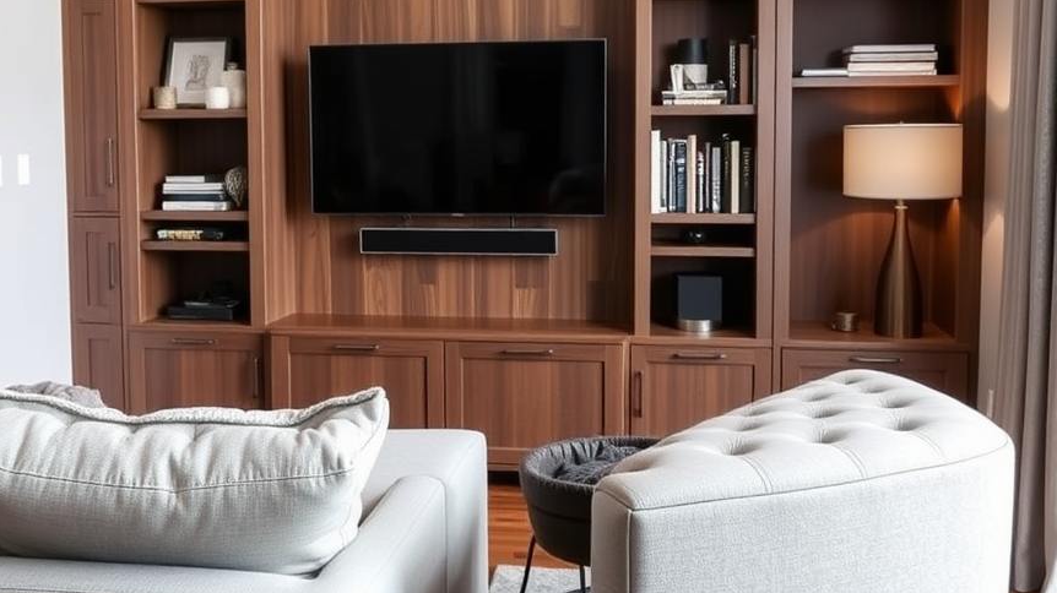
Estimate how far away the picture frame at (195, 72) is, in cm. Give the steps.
Opposite edges: (195, 38), (195, 106)
Physical size ≈ 26.8 cm
Size in the image = 106 - 38 = 68 px
Focal length ≈ 1220 px
Depth = focal length · physical size / size in the image = 1220 · 26.8 / 68 = 480.8 cm
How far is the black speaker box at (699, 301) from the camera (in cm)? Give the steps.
Opposite edges: (699, 274), (699, 336)
Physical size ≈ 21.8 cm
Size in the image = 336 - 274 = 62 px
Depth = focal length · physical size / size in the image = 1220 · 21.8 / 62 = 429.0 cm
